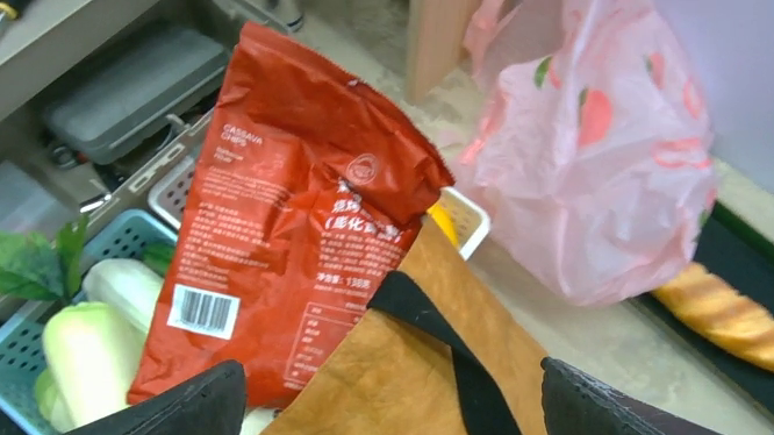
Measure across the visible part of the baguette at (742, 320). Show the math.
Real span ≈ 6.1 cm
Edge pixels: (723, 350), (755, 303)
Apparent span = √((755 − 723)² + (350 − 303)²) = 57 px
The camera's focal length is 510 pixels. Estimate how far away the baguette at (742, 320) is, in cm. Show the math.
Depth = focal length × real span / apparent span = 510 × 6.1 / 57 = 54.6 cm
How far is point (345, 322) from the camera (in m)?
0.363
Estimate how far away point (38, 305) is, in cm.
46.5
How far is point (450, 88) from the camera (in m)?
0.669
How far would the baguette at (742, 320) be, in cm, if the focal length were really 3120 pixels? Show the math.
Depth = focal length × real span / apparent span = 3120 × 6.1 / 57 = 333.9 cm
